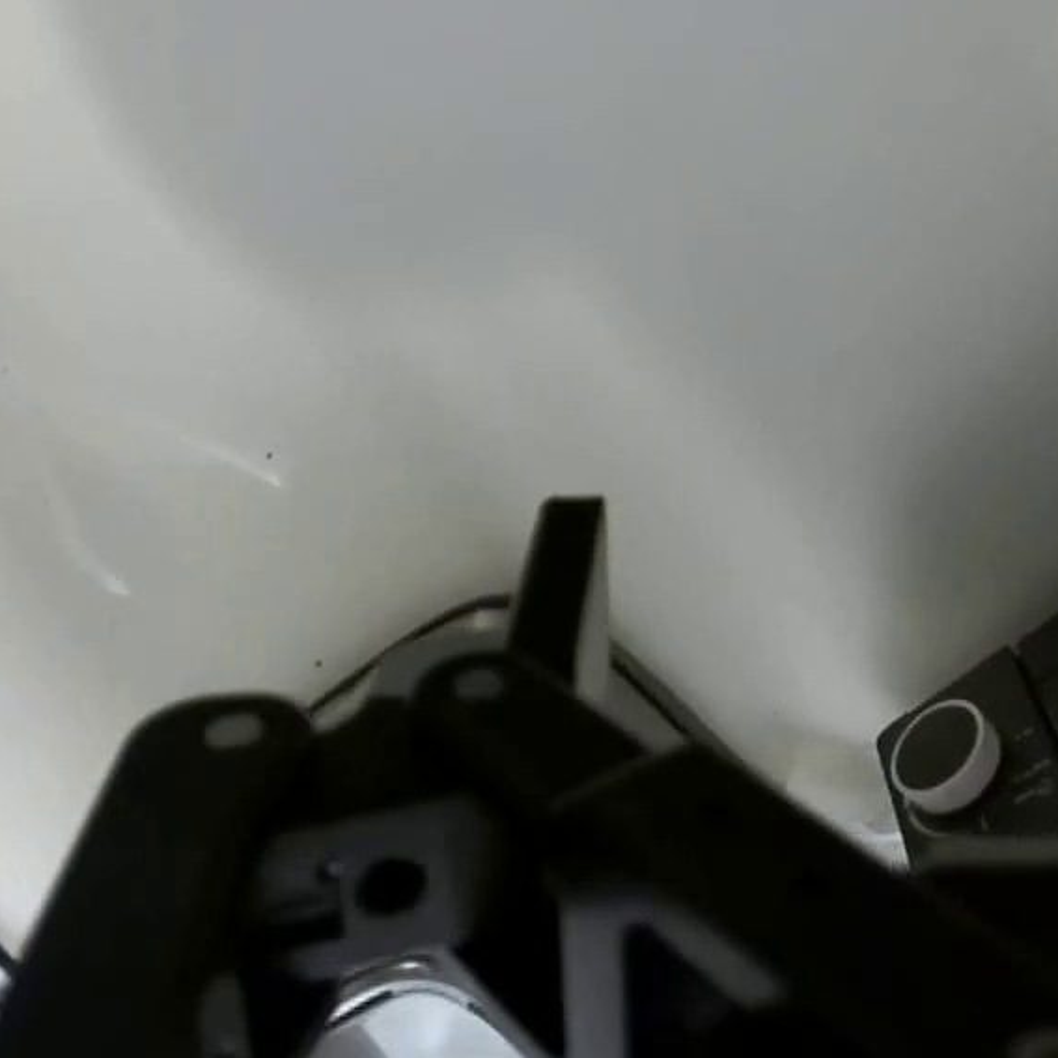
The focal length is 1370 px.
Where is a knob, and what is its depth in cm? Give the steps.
Pixel: (948, 747)
Edge pixels: (904, 799), (984, 719)
Span in pixels = √((984 − 904)² + (799 − 719)²) = 113 px
True span ≈ 4.2 cm
Depth = focal length × true span ÷ span in pixels = 1370 × 4.2 ÷ 113 = 50.9 cm
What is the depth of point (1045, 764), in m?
0.499
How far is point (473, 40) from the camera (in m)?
0.488
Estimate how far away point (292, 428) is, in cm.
54.4
